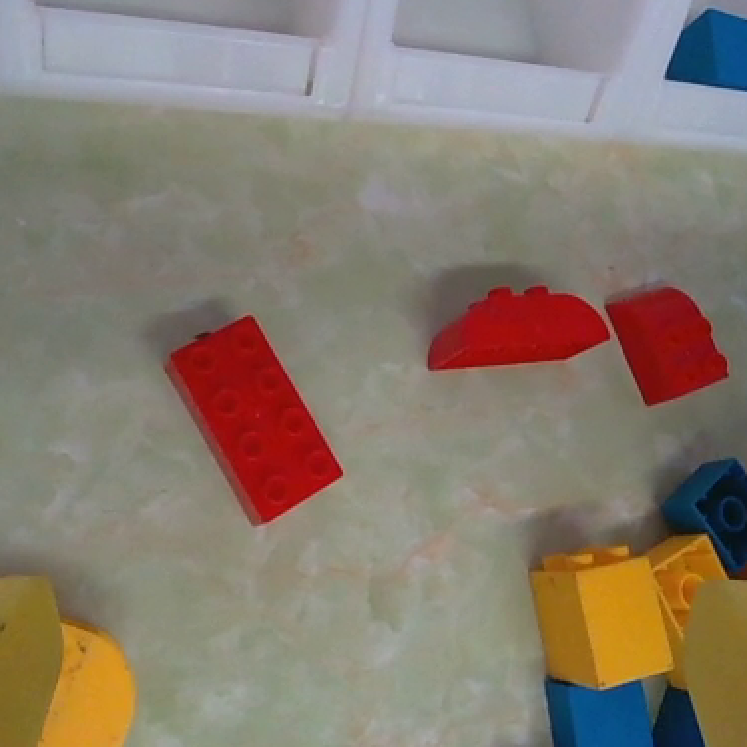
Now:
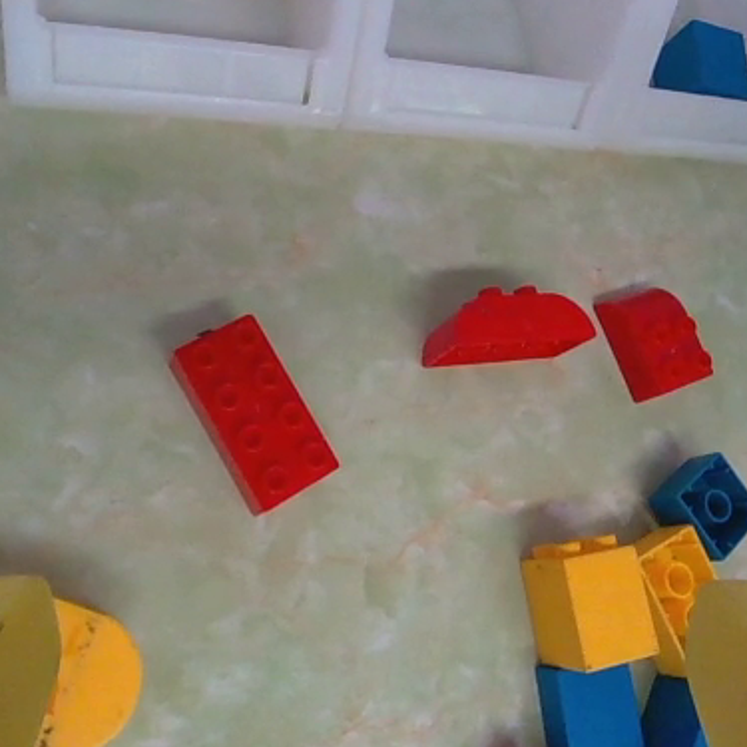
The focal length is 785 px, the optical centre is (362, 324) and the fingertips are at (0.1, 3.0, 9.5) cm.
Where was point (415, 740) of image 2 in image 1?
out of view
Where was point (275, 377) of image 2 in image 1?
[276, 382]
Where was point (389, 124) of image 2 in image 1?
[395, 116]
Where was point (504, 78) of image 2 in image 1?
[515, 69]
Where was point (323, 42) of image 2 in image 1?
[327, 30]
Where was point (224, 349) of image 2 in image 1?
[222, 352]
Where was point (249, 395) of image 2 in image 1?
[249, 401]
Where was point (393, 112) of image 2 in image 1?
[399, 103]
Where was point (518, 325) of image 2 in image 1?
[529, 326]
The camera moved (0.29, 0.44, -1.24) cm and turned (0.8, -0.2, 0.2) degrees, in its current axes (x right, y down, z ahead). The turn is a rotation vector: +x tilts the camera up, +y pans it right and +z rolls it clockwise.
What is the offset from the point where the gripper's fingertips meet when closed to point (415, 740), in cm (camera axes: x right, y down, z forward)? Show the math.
Match in image 1: out of view, so can't triangulate
Estimated depth: about 27.4 cm
Right of the camera = (x - centre x) * depth / focal length = (415 - 362) * 27.4 / 785 = 1.8 cm
Down from the camera = (y - centre y) * depth / focal length = (740 - 324) * 27.4 / 785 = 14.5 cm
From the fingertips = (right, down, depth) - fingertips = (1.8, 14.5, 27.4) - (0.1, 3.0, 9.5) = (1.7, 11.5, 17.9) cm
Is that point where the fingertips would close? no
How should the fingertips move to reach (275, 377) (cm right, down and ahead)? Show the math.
Match in image 1: (276, 382)
Lens distortion: small
With the camera's turn undone = (276, 382) rotated by (-0.8, 0.2, -0.2) degrees = (279, 393)
Disparity in y = 393 - 377 = 16 px
Pixels from centre = 393 - 324 = 69 px
Depth = (focal length * move down - pixels from centre * move ahead) / disparity = (785 * 0.44 - 69 * (-1.24)) / 16 = (345.4 - (-85.56)) / 16 = 430.96 / 16 = 26.9 cm
Right of the camera = (x - centre x) * depth / focal length = (275 - 362) * 26.9 / 785 = -3.0 cm
Down from the camera = (y - centre y) * depth / focal length = (377 - 324) * 26.9 / 785 = 1.8 cm
From the fingertips = (right, down, depth) - fingertips = (-3.0, 1.8, 26.9) - (0.1, 3.0, 9.5) = (-3.1, -1.2, 17.4) cm
Is that point where the fingertips would close? no
